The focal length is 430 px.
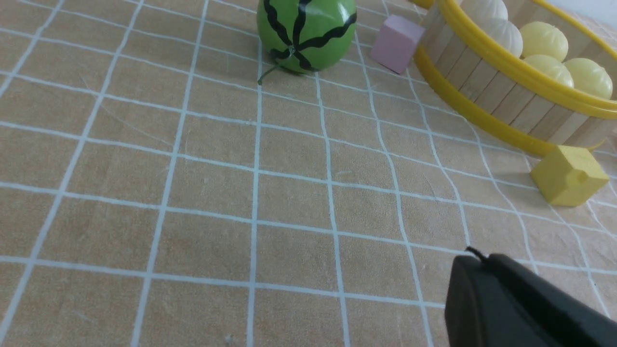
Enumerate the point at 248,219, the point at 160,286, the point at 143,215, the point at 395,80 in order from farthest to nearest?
the point at 395,80 → the point at 248,219 → the point at 143,215 → the point at 160,286

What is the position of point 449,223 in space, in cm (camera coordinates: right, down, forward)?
(9.3, 3.0, 29.4)

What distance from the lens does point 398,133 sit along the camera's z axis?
1.127 feet

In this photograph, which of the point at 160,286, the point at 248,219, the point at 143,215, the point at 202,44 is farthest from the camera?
the point at 202,44

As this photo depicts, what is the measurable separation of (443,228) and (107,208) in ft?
0.666

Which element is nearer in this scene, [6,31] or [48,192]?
[48,192]

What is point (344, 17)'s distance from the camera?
0.311 meters

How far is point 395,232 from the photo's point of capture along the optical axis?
0.272 meters

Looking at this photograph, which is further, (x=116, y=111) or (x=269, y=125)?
(x=269, y=125)

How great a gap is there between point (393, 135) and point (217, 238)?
0.567 feet

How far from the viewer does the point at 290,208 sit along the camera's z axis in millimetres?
255

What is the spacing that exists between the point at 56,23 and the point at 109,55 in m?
0.043

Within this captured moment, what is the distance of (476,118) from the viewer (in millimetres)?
393

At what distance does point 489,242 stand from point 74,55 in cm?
29.6

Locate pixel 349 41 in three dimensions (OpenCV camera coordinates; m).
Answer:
(0.029, -0.104, 0.330)

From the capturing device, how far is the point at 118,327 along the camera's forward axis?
18.0 cm

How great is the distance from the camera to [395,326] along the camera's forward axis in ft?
0.744

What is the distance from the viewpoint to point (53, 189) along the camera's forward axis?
212 millimetres

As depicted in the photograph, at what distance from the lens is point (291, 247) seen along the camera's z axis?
0.776 ft

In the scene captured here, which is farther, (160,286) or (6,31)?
(6,31)

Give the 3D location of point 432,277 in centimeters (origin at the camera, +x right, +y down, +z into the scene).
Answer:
(7.2, 5.8, 25.7)

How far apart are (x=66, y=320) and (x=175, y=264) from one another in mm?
49
